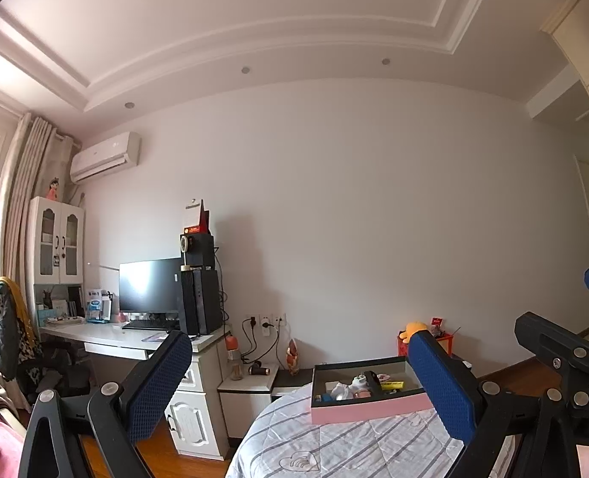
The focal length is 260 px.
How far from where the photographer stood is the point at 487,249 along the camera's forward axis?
1.586 meters

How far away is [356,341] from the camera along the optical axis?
1565 mm

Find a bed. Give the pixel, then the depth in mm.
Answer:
(338,465), 305 mm

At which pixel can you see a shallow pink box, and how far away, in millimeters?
(368, 409), 450 millimeters

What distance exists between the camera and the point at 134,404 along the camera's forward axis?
64 millimetres

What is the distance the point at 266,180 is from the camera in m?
1.773

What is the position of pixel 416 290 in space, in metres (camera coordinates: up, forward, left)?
(-0.330, 1.587, -0.810)

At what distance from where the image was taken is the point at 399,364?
66.6 centimetres

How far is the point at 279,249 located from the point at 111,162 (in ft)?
5.428

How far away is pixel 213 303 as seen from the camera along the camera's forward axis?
146.0 centimetres

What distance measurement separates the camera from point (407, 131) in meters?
1.764

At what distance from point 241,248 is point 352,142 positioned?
1081 millimetres

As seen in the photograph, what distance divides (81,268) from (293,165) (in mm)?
2046

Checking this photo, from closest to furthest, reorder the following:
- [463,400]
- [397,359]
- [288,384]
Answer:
[463,400]
[397,359]
[288,384]

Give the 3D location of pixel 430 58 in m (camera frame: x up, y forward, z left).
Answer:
(1.438, 1.490, -1.048)

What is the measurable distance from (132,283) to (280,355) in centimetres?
113.3

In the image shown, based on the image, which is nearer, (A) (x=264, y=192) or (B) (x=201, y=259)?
(B) (x=201, y=259)

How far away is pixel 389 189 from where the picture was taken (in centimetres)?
170.5

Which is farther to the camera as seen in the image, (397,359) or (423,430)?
(397,359)
